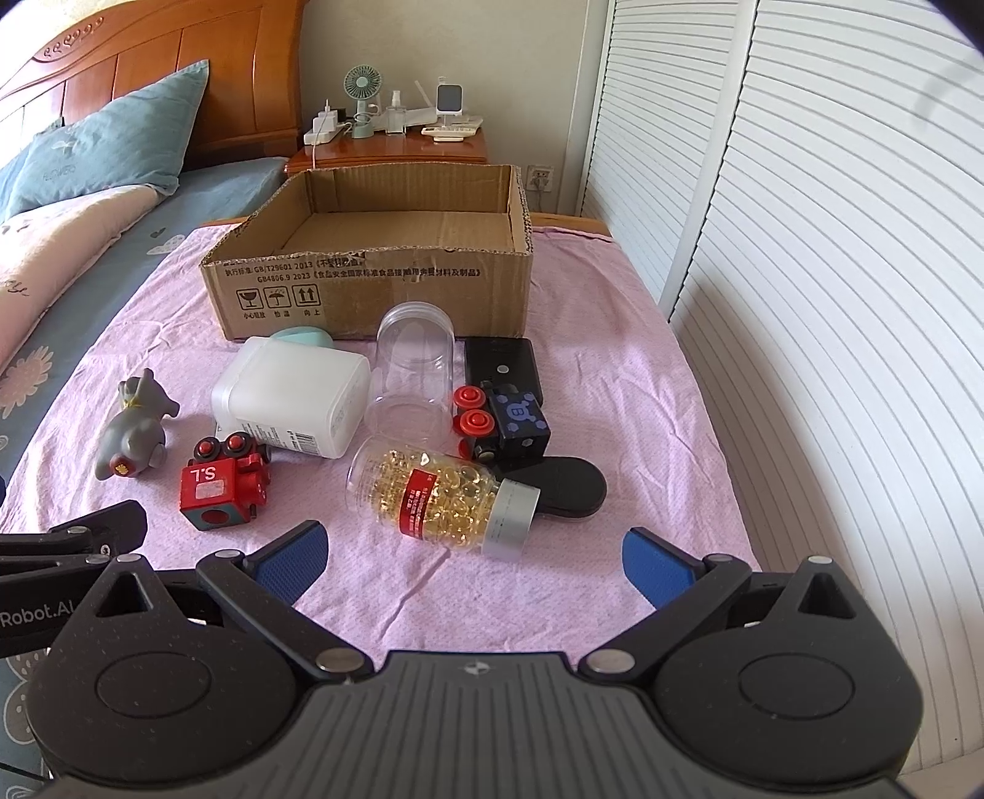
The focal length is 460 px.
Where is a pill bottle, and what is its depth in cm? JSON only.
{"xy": [446, 500], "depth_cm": 21.2}
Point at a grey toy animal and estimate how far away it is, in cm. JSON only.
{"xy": [131, 445], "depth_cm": 22.1}
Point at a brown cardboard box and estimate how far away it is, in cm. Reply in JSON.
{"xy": [380, 259], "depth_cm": 29.4}
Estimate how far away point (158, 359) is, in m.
0.33
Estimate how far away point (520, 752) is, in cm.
4.0
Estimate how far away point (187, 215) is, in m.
0.74
